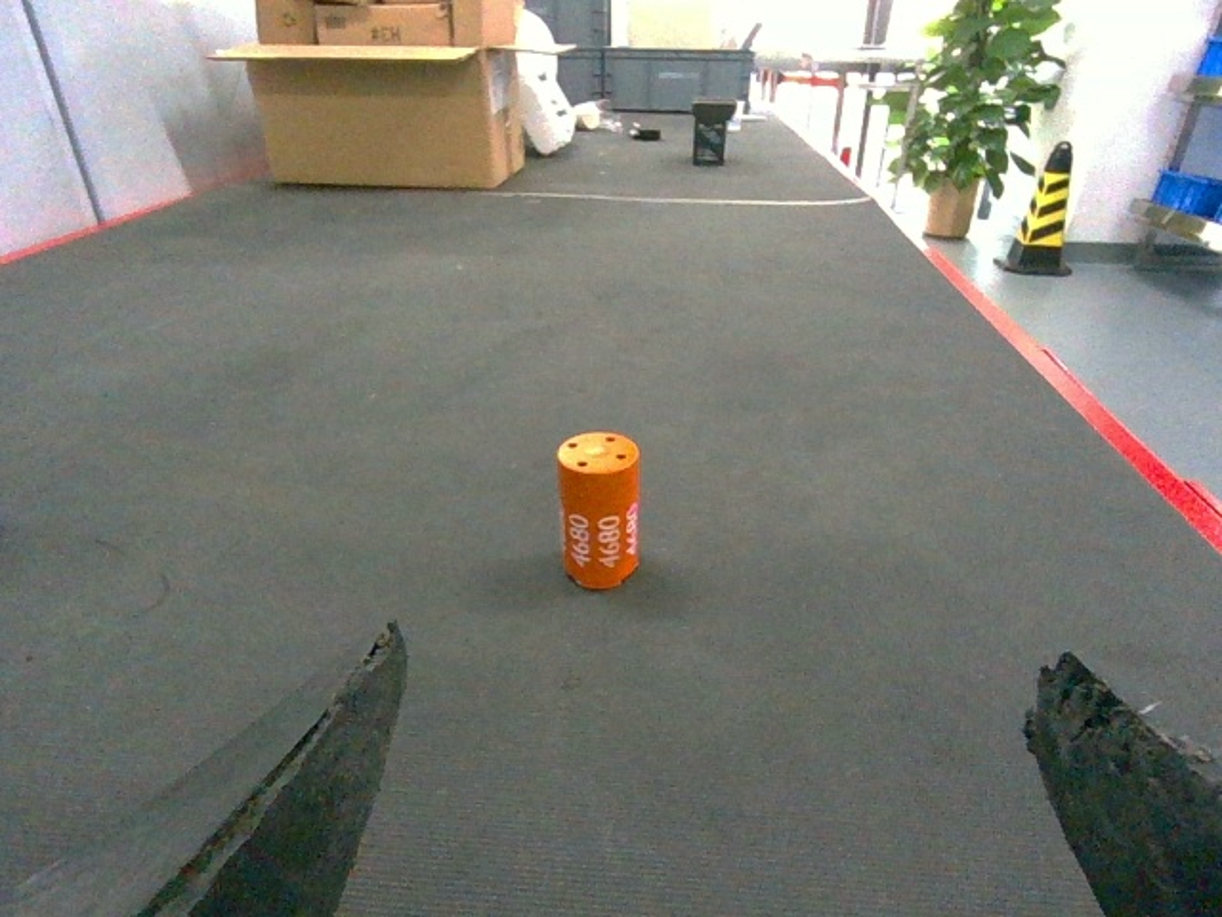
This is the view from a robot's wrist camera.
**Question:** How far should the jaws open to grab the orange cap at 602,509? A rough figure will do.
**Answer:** Best guess: 4 cm.

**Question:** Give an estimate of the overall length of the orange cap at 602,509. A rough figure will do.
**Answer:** Roughly 9 cm.

